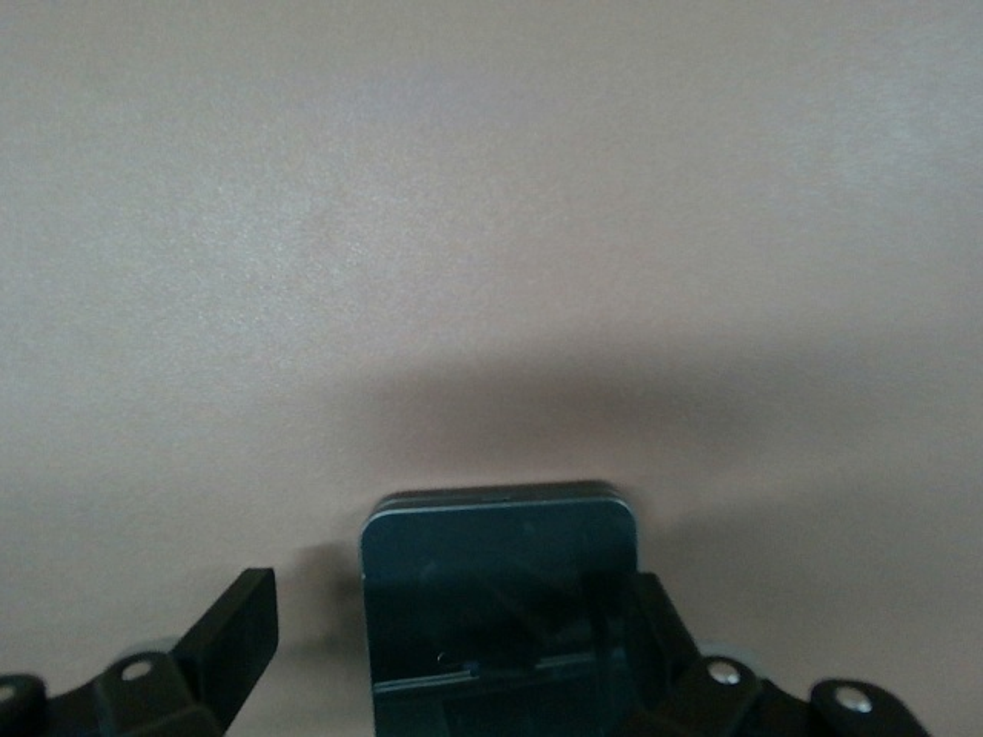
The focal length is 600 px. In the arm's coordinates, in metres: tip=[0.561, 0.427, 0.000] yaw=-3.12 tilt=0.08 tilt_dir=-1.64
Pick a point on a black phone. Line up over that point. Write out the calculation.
Black phone: at (499, 601)
Spot straight below the gripper: (456, 587)
Offset right in the picture: about 0.012 m
Offset up in the picture: about -0.001 m
Picture right, in the arm's axes = (cos(yaw), sin(yaw)) = (cos(-3.12), sin(-3.12)) = (-1.000, -0.022)
Picture up, in the arm's axes = (-sin(yaw), cos(yaw)) = (0.022, -1.000)
Move = offset right * picture right + offset up * picture up = 0.012 * (-1.000, -0.022) + (-0.001) * (0.022, -1.000) = (-0.012, 0.001) m
Target = tip + move = (0.561, 0.427) + (-0.012, 0.001) = (0.549, 0.428) m
Length of the move = sqrt((-0.012)^2 + 0.001^2) = 0.012 m
Already lined up (within 0.02 m)? 0.012 < 0.02, so yes
